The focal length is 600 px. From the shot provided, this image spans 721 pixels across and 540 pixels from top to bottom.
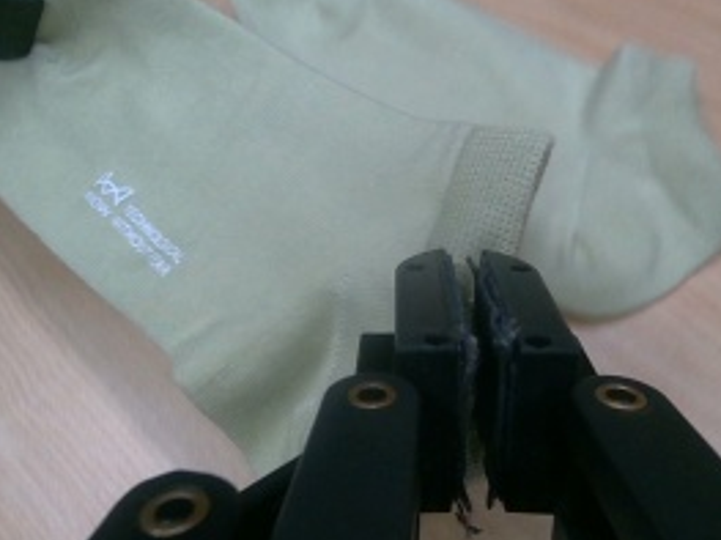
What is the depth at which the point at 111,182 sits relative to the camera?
0.145m

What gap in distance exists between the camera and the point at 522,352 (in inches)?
2.92

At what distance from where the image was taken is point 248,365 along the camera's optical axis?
0.368 feet

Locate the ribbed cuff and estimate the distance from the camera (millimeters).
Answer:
[494, 176], 110 millimeters

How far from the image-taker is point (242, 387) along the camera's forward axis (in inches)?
4.47

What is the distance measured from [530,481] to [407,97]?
0.538ft

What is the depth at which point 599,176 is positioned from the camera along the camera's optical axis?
0.189m

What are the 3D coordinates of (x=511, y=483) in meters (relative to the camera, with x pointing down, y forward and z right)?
(0.029, 0.078, 0.020)

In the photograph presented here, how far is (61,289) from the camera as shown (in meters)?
0.191

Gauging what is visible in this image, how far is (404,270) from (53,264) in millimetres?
144

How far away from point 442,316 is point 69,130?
12.1cm

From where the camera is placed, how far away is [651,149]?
19.1 centimetres

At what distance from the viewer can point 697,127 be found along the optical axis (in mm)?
193

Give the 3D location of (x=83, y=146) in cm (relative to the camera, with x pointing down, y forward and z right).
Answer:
(-3.1, 15.3, -6.9)

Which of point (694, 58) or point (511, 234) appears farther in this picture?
point (694, 58)

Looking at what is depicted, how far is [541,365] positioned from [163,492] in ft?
0.151

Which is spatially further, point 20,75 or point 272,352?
point 20,75

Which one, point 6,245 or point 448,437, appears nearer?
point 448,437
